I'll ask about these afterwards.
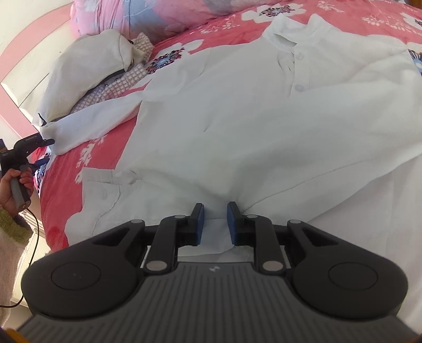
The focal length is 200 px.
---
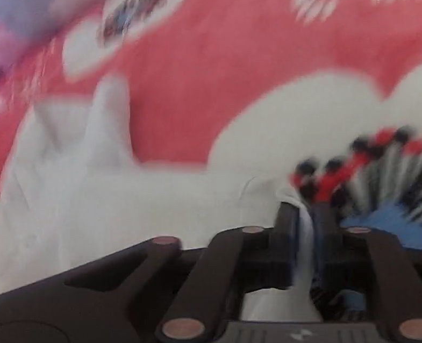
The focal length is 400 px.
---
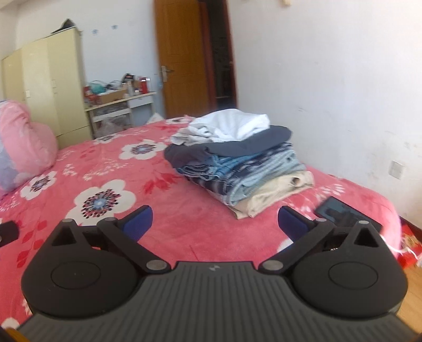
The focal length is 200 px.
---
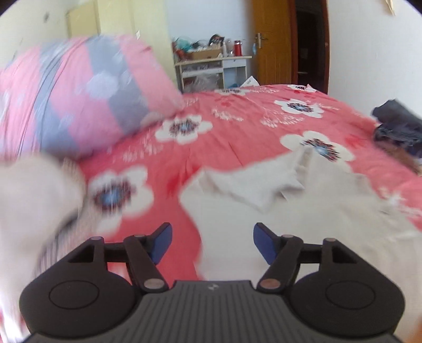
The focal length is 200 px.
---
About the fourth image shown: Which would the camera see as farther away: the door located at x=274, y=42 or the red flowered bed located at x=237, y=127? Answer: the door
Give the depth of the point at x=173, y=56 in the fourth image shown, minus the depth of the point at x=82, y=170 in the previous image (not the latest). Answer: 97.3 cm
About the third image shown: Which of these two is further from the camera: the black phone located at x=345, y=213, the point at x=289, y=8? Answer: the point at x=289, y=8
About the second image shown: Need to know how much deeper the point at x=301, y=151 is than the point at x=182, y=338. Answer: around 18.2 cm
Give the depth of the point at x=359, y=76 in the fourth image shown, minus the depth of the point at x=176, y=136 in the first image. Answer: 102.6 cm
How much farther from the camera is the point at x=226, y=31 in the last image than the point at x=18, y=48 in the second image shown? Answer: 126.1 cm
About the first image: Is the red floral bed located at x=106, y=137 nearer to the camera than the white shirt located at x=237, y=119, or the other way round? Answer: the white shirt
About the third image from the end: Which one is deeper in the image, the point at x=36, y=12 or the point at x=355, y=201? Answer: the point at x=36, y=12
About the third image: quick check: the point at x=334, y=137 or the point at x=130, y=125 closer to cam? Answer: the point at x=334, y=137
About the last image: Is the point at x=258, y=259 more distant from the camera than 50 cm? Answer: no
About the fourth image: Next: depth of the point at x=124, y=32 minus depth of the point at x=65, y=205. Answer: around 104.4 cm
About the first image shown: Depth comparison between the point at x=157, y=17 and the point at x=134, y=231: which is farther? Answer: the point at x=157, y=17
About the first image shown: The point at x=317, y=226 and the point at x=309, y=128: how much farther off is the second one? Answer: around 4.6 cm
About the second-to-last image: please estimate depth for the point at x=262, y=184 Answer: around 41.7 cm
